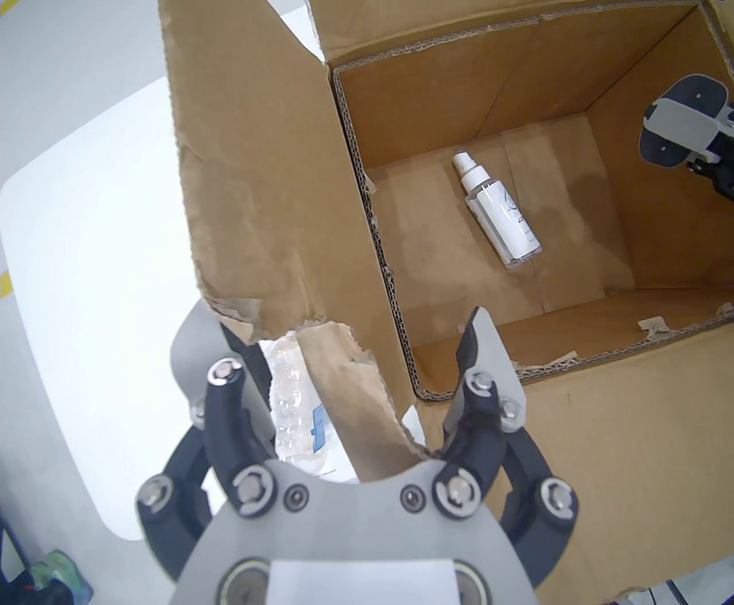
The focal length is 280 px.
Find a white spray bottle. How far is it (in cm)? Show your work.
Pixel: (499, 217)
Edge pixels: (458, 152), (526, 260)
Span in the image = sqrt((526 - 458)**2 + (260 - 152)**2) = 128 px
Actual span ~ 15.2 cm
Distance = focal length * actual span / span in the image = 280 * 15.2 / 128 = 33.2 cm
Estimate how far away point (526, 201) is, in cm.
33.7
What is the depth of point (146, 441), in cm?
36.2
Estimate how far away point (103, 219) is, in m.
0.36
